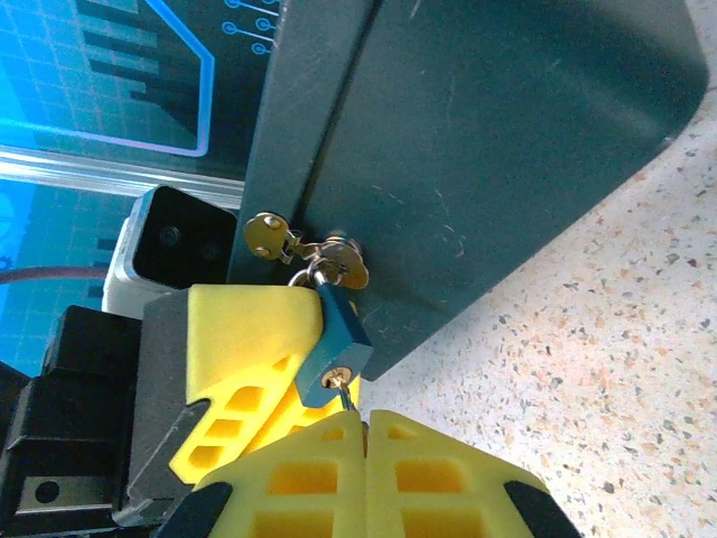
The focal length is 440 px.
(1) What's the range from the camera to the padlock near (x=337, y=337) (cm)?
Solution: The padlock near (x=337, y=337) sits about 11.0 centimeters away.
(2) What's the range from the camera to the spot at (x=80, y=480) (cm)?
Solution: The spot at (x=80, y=480) sits about 13.4 centimeters away.
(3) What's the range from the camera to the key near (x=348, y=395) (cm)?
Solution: The key near (x=348, y=395) sits about 12.9 centimeters away.
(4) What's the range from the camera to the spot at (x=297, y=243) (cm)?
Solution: The spot at (x=297, y=243) sits about 12.3 centimeters away.
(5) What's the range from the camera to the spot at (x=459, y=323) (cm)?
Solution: The spot at (x=459, y=323) sits about 22.4 centimeters away.
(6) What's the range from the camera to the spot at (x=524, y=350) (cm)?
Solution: The spot at (x=524, y=350) sits about 17.7 centimeters away.
